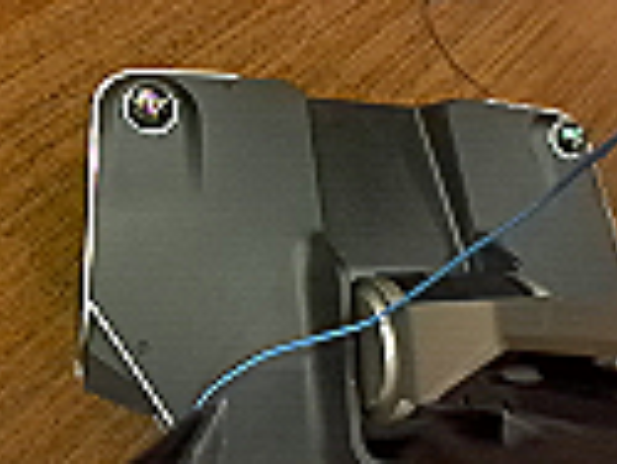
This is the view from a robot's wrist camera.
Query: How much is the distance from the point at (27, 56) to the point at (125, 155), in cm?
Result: 41 cm
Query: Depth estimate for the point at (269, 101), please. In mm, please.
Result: 480 mm
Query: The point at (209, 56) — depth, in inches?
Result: 31 in
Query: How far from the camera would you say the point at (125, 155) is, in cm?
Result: 42 cm
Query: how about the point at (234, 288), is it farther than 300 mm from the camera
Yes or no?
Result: yes
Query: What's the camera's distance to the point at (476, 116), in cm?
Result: 58 cm
